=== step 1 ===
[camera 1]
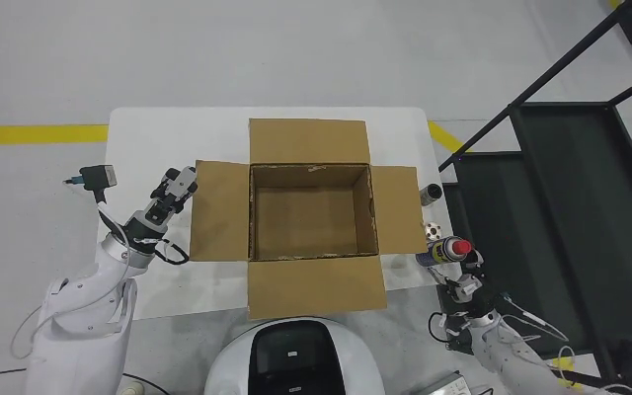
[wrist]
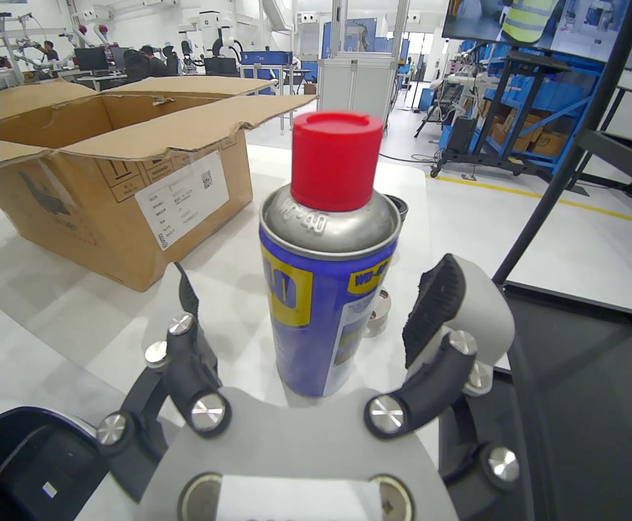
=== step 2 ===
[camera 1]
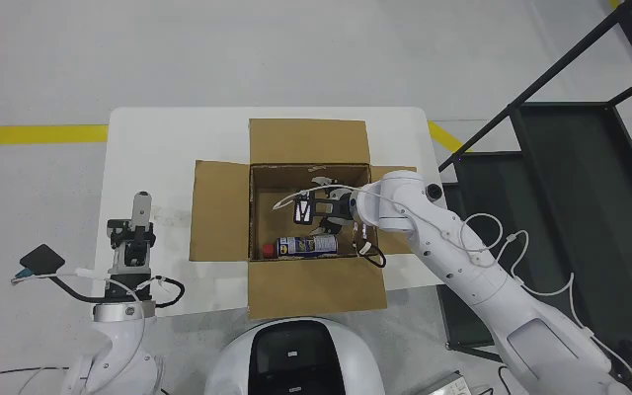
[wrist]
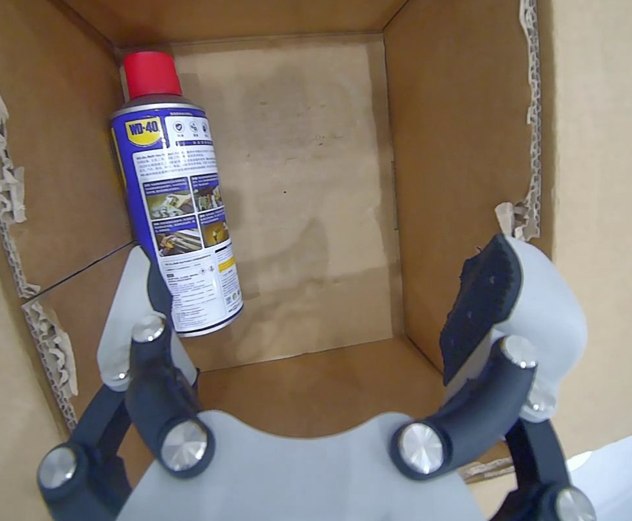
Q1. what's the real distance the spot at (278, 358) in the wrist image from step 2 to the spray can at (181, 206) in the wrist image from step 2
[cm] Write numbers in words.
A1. eighteen centimetres

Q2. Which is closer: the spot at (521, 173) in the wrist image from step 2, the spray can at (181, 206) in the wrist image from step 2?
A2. the spot at (521, 173) in the wrist image from step 2

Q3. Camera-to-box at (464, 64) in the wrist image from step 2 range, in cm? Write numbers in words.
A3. sixteen centimetres

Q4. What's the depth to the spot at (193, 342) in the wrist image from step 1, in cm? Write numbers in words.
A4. eight centimetres

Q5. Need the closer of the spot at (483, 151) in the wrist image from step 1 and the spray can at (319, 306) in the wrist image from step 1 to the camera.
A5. the spray can at (319, 306) in the wrist image from step 1

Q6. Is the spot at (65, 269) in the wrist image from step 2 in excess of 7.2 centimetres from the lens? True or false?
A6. true

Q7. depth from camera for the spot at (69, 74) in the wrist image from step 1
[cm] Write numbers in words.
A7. three hundred forty-seven centimetres

